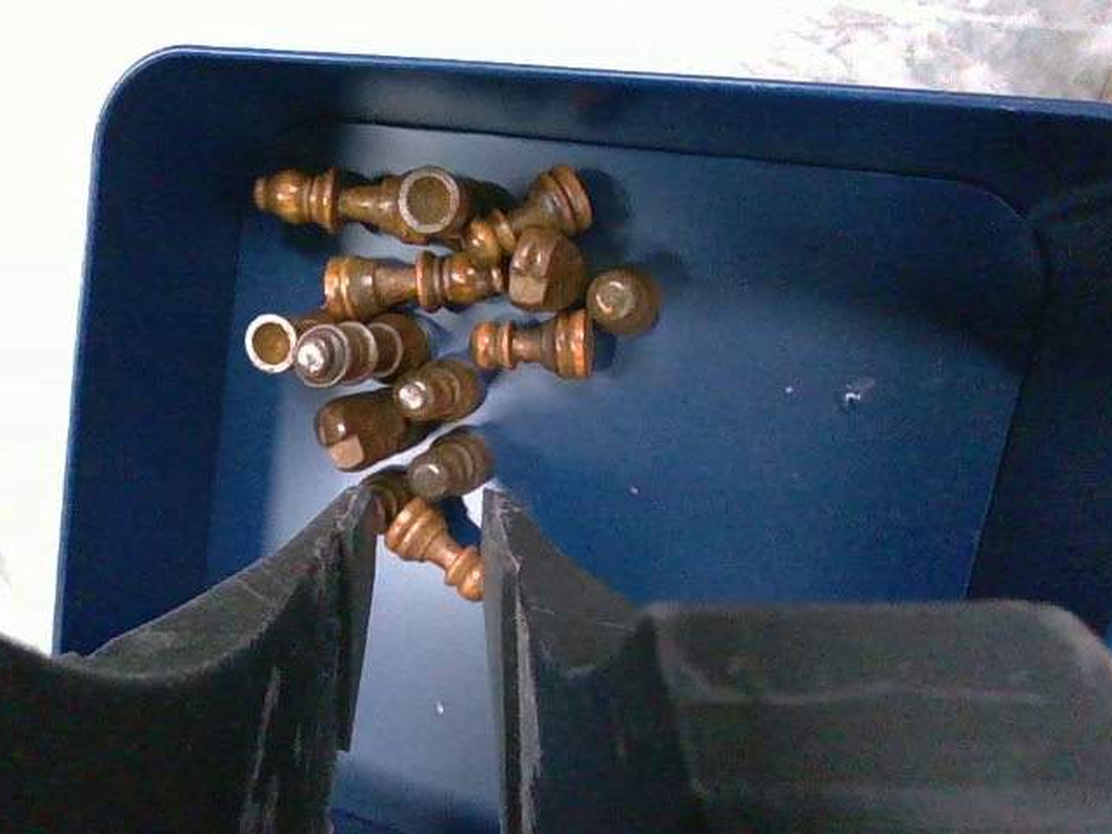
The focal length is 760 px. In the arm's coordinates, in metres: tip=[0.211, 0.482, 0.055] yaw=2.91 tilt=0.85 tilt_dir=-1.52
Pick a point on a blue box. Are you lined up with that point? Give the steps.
Blue box: at (874, 430)
Where the gripper would land if lowered straight down: (466, 488)
Error right in the image ≈ 0.087 m
Error up in the image ≈ 0.014 m
Image right, in the arm's axes = (cos(yaw), sin(yaw)) = (cos(2.91), sin(2.91)) = (-0.973, 0.230)
Image up, in the arm's axes = (-sin(yaw), cos(yaw)) = (-0.230, -0.973)
Move = error right × image right + error up × image up = 0.087 × (-0.973, 0.230) + 0.014 × (-0.230, -0.973) = (-0.088, 0.006) m
Goal = tip + move = (0.211, 0.482) + (-0.088, 0.006) = (0.123, 0.488) m
Length of the move = √((-0.088)² + 0.006²) = 0.088 m
Lined up (within 0.02 m)? 0.088 ≥ 0.02, so no
